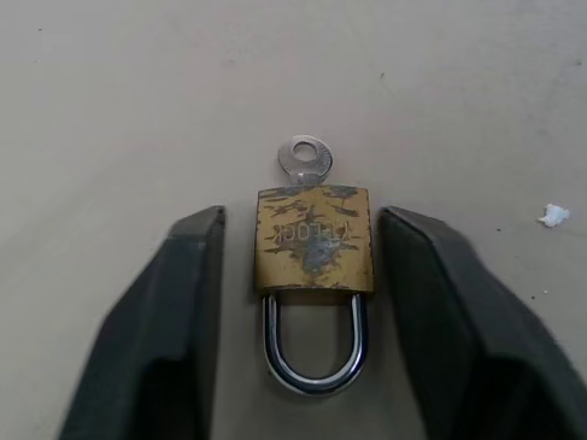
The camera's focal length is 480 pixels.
Input: Point to a brass padlock.
Output: [312, 240]
Input: Find a key. Give the pixel, then the depth in millimeters.
Output: [303, 162], 108 mm
